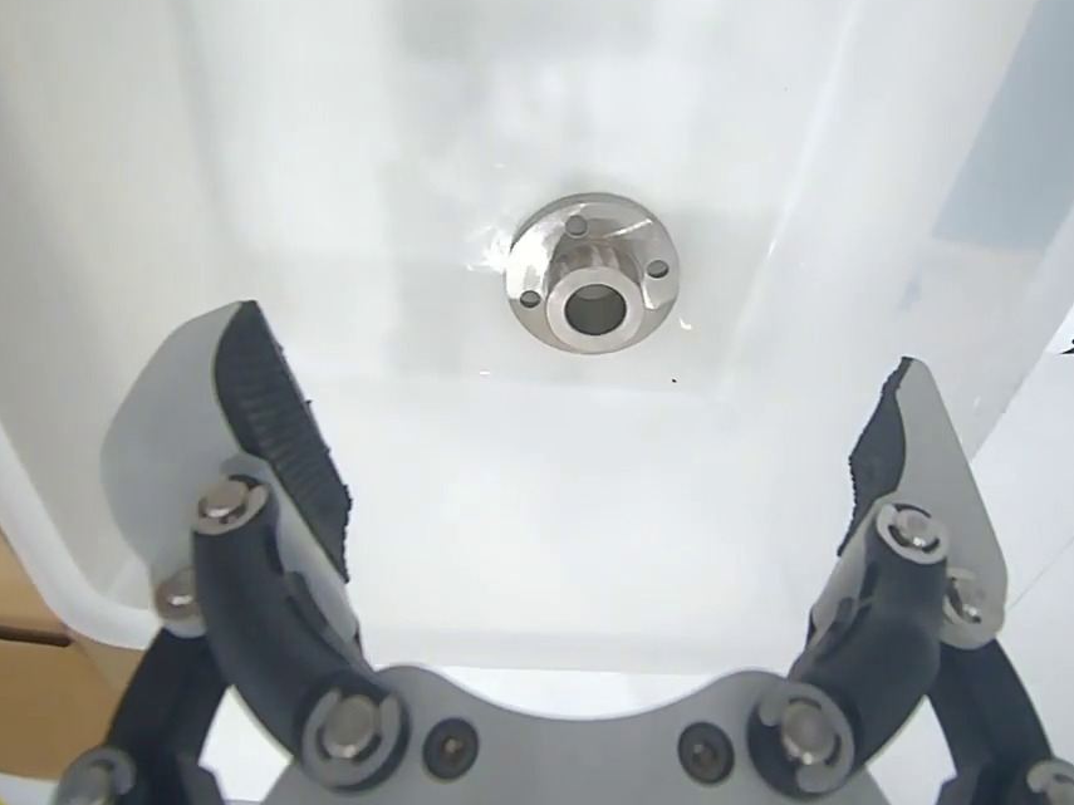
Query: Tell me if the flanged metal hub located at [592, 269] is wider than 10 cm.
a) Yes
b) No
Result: b) No
